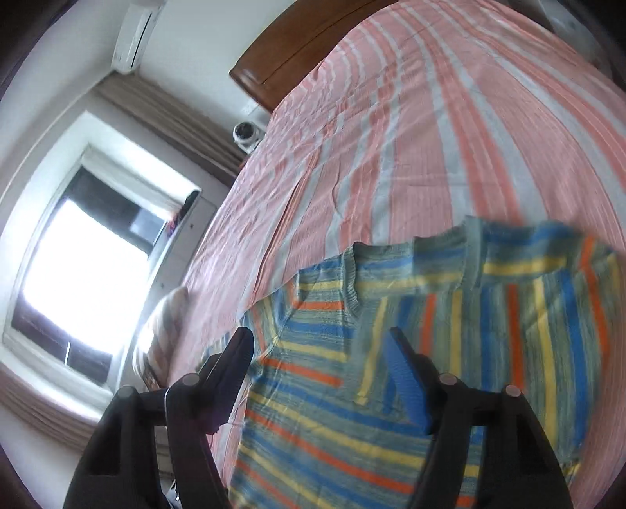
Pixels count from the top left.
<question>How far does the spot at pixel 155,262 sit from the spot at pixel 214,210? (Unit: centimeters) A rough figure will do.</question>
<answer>around 100 cm</answer>
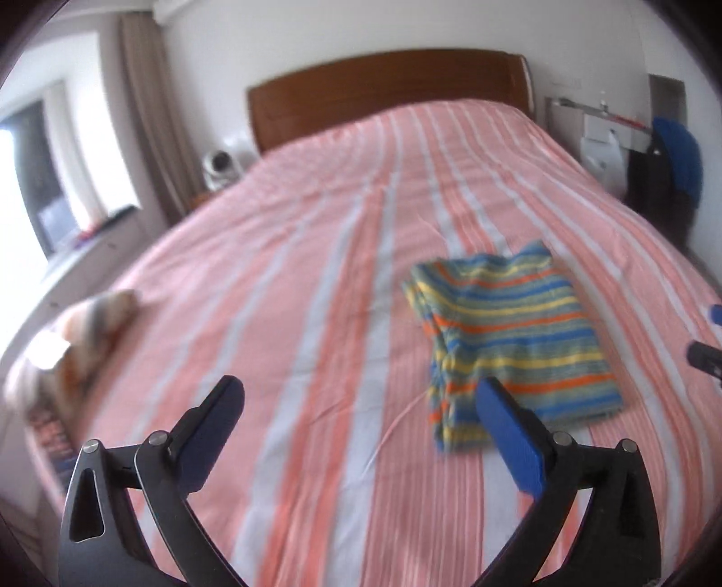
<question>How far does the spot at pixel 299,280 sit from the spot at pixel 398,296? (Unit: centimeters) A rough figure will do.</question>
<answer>around 16 cm</answer>
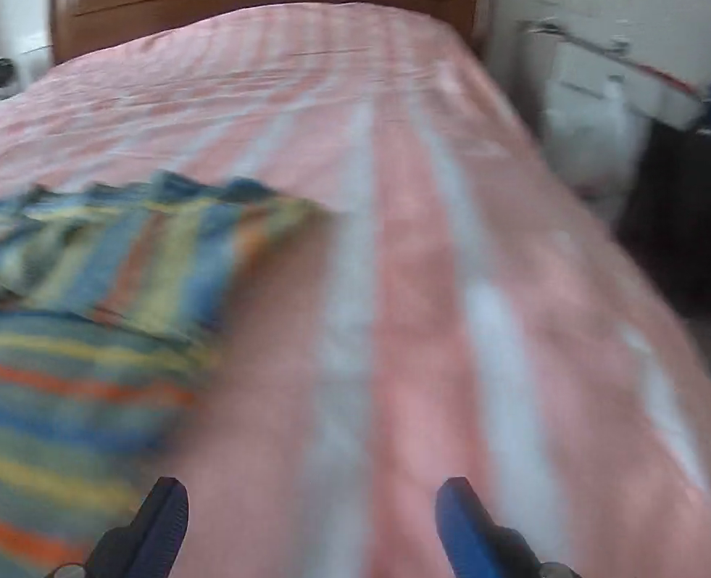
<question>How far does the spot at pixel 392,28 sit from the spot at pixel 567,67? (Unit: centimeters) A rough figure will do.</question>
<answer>around 59 cm</answer>
